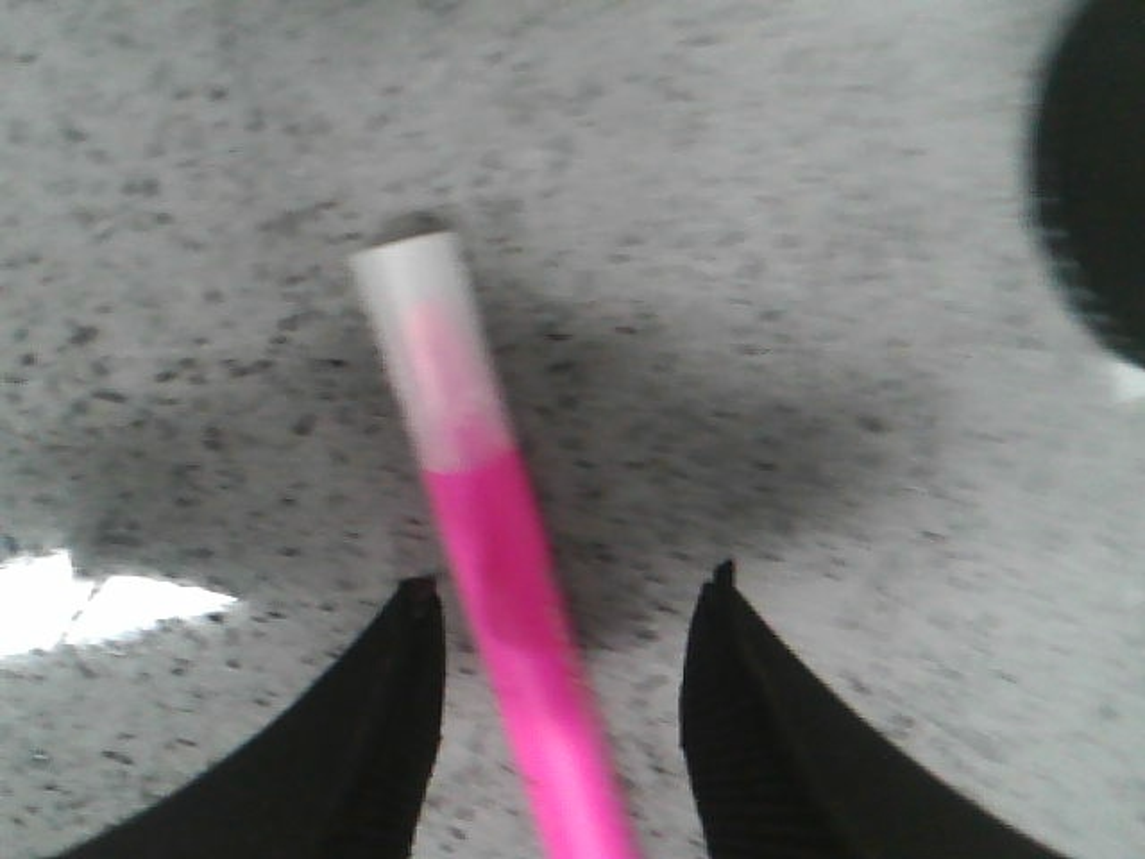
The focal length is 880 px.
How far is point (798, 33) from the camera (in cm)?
15.3
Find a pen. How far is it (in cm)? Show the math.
Position in the image: (501, 591)
Endpoints: (451, 569), (546, 539)
Size in the image = √((546 − 451)² + (569 − 539)²) = 100 px
Real size ≈ 1.6 cm
Depth = focal length × real size / size in the image = 880 × 1.6 / 100 = 14.1 cm
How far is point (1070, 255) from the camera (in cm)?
16.6
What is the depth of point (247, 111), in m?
0.134
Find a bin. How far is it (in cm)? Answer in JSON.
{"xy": [1095, 179], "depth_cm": 15.9}
